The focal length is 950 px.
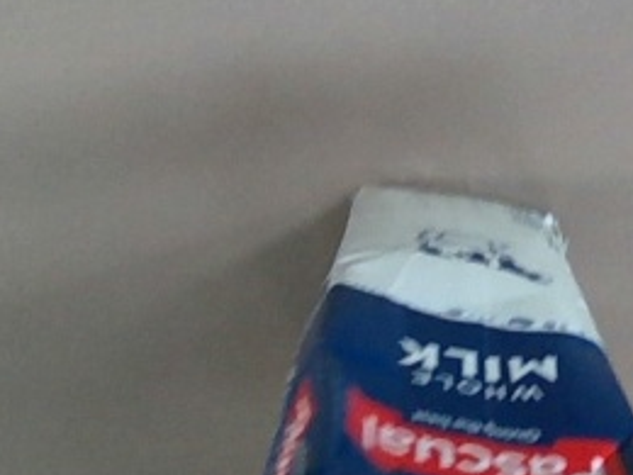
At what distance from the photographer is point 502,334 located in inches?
8.73

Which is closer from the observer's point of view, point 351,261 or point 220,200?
point 351,261

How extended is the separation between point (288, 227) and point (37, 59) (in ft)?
0.315

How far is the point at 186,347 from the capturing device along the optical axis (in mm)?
352

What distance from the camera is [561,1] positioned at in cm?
30.3

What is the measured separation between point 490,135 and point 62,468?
0.665 feet

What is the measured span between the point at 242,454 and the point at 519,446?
0.201 meters

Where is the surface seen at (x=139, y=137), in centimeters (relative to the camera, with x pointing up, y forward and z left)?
(3.3, 33.0, 5.7)

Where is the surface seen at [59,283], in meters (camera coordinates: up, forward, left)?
(-0.017, 0.348, 0.087)

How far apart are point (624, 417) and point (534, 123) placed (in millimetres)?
149

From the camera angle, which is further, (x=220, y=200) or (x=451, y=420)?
(x=220, y=200)

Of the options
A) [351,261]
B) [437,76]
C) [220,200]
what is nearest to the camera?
[351,261]

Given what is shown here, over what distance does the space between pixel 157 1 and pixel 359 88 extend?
2.72 inches

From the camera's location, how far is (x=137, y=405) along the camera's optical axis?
36.1 cm

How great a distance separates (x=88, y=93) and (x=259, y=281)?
84 mm

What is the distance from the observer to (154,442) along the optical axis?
0.365m

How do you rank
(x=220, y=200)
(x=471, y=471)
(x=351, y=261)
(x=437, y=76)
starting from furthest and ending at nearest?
(x=220, y=200) > (x=437, y=76) > (x=351, y=261) > (x=471, y=471)

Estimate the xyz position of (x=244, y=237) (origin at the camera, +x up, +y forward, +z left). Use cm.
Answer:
(0.0, 33.7, 2.3)

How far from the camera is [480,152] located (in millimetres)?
320

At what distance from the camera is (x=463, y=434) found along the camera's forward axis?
18.4 centimetres

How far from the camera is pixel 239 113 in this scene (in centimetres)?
32.4

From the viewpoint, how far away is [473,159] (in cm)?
32.2
